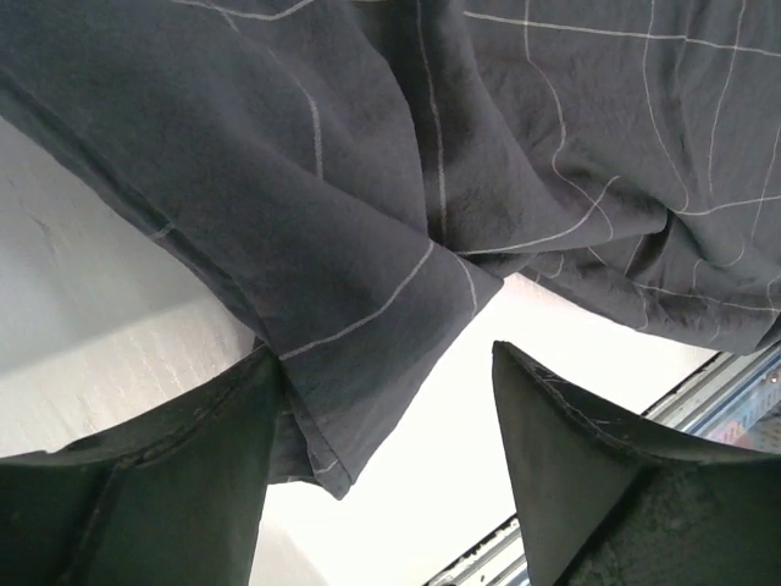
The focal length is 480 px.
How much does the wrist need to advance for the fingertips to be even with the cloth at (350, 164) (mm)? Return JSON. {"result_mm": 29}
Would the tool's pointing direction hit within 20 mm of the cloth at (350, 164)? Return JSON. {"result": false}
